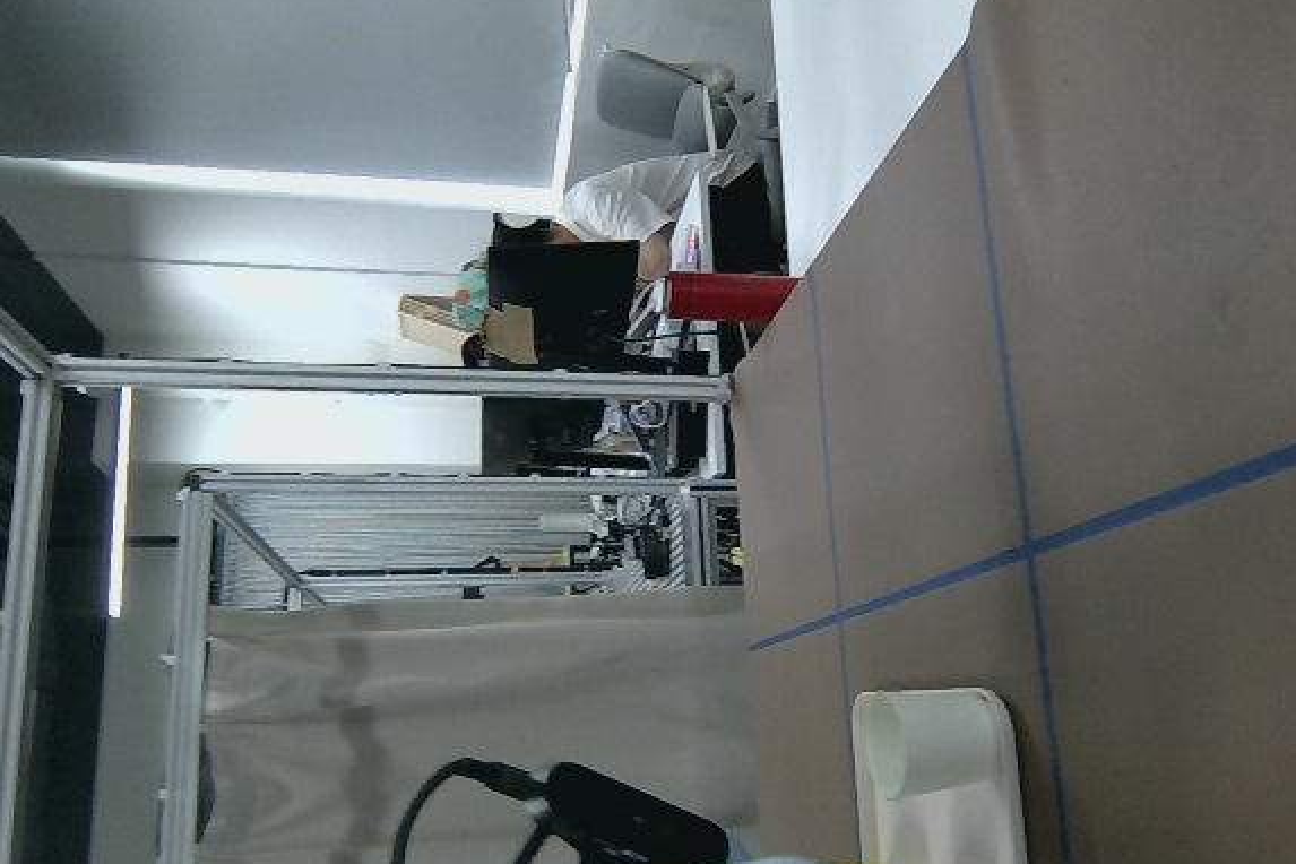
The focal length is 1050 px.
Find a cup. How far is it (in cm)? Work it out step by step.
Location: (932, 740)
Opposite edges: (921, 690), (938, 788)
Size in pixels = √((938 − 921)² + (788 − 690)²) = 99 px
Real size ≈ 7.2 cm
Distance = focal length × real size ÷ size in pixels = 1050 × 7.2 ÷ 99 = 76.4 cm
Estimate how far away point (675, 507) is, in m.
2.228
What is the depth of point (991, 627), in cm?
77.3
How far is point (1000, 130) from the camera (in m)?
0.755
